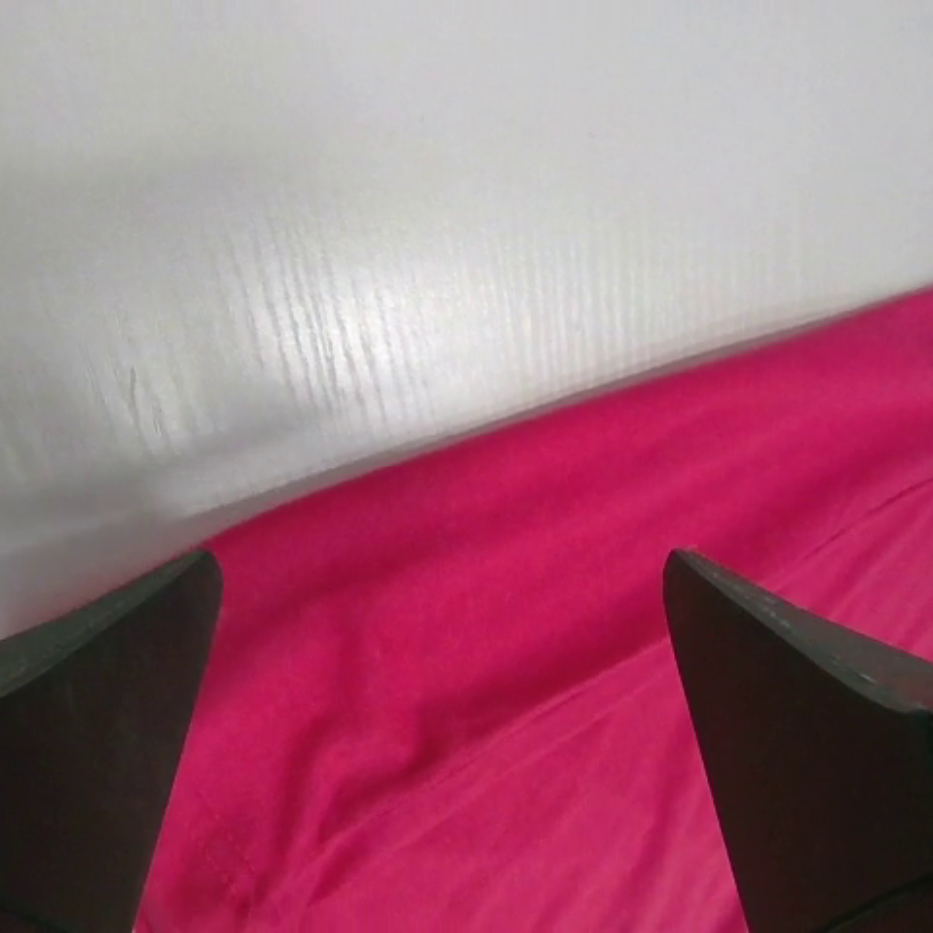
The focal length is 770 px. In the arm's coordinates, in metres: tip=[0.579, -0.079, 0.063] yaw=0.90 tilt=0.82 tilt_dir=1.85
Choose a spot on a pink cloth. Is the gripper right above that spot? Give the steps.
Pink cloth: pixel (444, 733)
Spot straight below the gripper: (361, 521)
Offset right in the picture ~ 0.022 m
Offset up in the picture ~ -0.063 m
Picture right, in the arm's axes = (cos(yaw), sin(yaw)) = (cos(0.90), sin(0.90)) = (0.622, 0.783)
Picture up, in the arm's axes = (-sin(yaw), cos(yaw)) = (-0.783, 0.622)
Move = offset right * picture right + offset up * picture up = 0.022 * (0.622, 0.783) + (-0.063) * (-0.783, 0.622) = (0.063, -0.022) m
Goal = tip + move = (0.579, -0.079) + (0.063, -0.022) = (0.642, -0.101) m
Distance to move = sqrt(0.063**2 + (-0.022)**2) = 0.067 m
Lined up (within 0.02 m)? 0.067 >= 0.02, so no
